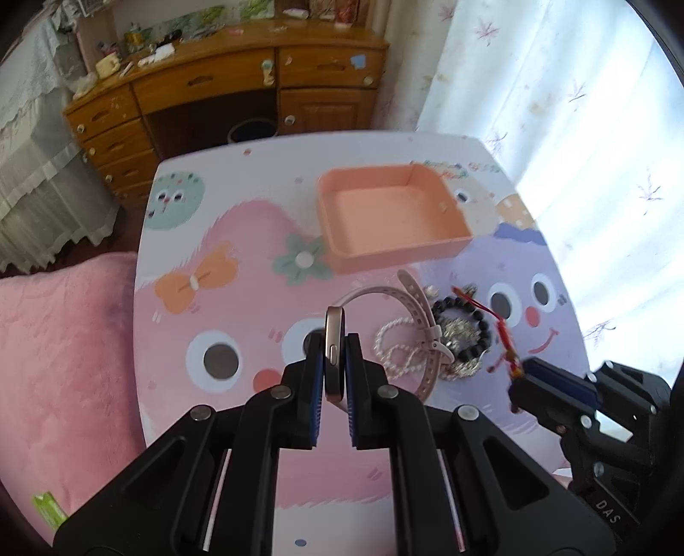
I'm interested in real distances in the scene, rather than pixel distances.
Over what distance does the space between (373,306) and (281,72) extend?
77.4cm

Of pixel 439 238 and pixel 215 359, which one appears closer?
pixel 215 359

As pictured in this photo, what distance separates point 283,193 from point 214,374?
255mm

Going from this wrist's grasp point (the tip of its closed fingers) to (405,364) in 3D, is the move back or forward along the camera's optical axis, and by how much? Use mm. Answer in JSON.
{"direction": "forward", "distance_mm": 140}

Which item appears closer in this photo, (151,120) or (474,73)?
(474,73)

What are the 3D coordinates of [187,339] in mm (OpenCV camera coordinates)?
(-171, 82, 261)

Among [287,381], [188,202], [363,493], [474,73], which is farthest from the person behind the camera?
[474,73]

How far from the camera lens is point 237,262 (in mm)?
308

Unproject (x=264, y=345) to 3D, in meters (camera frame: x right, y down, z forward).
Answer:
(-0.077, 0.082, 0.269)

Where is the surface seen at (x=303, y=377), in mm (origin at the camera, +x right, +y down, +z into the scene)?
(-11, 37, 85)

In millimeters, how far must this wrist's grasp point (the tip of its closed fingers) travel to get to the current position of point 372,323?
167

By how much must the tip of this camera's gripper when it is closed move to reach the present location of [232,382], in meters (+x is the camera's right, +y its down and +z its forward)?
(-0.110, 0.087, 0.117)

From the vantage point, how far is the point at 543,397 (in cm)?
8.6

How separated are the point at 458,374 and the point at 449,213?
21.1 cm

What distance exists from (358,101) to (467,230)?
2.431 ft

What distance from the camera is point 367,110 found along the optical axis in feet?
2.743

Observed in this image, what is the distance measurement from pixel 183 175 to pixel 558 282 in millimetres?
674

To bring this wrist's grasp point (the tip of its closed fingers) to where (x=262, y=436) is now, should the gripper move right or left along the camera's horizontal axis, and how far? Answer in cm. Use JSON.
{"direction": "left", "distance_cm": 1.9}

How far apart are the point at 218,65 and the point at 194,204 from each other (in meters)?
0.590

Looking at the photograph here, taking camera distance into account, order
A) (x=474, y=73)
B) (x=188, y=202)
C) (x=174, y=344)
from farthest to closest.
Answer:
(x=474, y=73) > (x=188, y=202) > (x=174, y=344)

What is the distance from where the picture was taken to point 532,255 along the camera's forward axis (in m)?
0.359

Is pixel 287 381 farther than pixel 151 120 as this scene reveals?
No

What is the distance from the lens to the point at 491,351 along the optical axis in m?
0.284

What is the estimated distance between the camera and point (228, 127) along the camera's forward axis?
105.7 cm

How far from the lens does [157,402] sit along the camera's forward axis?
22.3 centimetres

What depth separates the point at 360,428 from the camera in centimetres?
6.5

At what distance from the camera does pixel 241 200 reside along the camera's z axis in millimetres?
349
